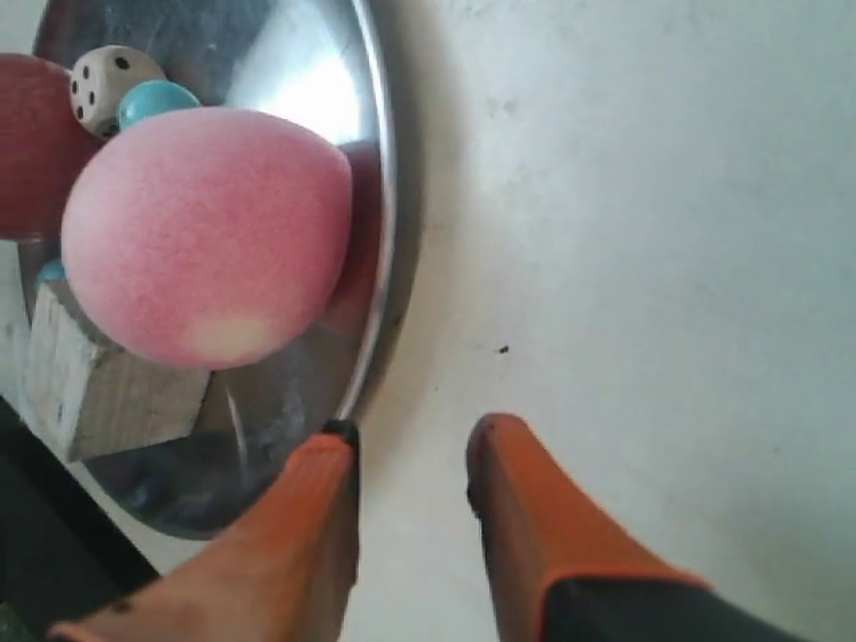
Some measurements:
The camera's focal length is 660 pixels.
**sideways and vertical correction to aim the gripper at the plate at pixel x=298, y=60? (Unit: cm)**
4.3 centimeters left, 6.8 centimeters up

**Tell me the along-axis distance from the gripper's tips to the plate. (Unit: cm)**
14.7 centimeters

